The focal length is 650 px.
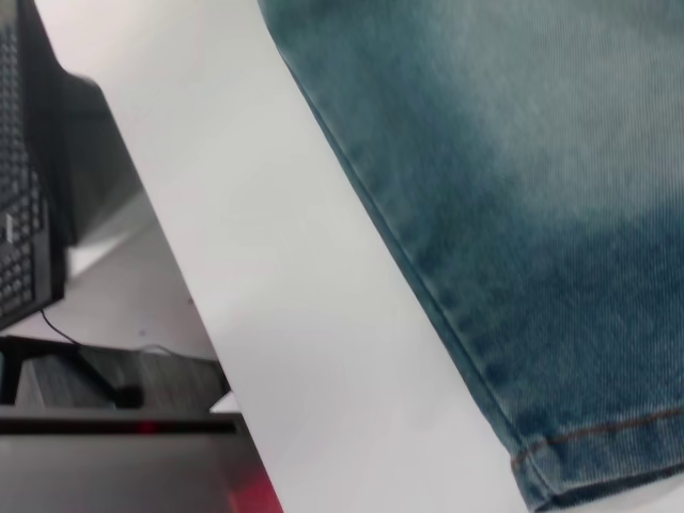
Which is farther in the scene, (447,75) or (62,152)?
(62,152)

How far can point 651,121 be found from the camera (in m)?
0.234

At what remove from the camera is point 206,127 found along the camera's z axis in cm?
36.4

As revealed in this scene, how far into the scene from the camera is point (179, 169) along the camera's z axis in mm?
369

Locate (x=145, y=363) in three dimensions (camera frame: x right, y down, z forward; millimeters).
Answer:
(-473, 247, 1515)

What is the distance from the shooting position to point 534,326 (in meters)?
0.238

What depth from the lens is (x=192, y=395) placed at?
142.5 cm

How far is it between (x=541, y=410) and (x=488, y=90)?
13.1cm

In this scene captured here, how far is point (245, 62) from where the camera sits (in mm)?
359

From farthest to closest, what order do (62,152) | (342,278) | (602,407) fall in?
1. (62,152)
2. (342,278)
3. (602,407)

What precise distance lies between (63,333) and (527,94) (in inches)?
30.62

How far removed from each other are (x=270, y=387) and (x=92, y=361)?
4.770 feet

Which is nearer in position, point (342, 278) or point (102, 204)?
point (342, 278)

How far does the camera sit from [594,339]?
8.94 inches

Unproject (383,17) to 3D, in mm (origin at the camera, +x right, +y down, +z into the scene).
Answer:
(16, -114, 310)

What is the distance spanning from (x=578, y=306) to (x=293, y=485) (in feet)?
0.470

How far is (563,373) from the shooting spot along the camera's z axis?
0.230 metres

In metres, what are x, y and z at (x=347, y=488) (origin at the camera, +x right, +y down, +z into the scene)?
(-0.001, 0.095, 0.269)

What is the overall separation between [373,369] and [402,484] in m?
0.047

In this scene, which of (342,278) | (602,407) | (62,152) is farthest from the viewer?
(62,152)

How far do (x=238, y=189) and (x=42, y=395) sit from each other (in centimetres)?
155.7

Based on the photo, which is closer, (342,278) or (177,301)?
(342,278)

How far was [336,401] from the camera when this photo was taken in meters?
0.280
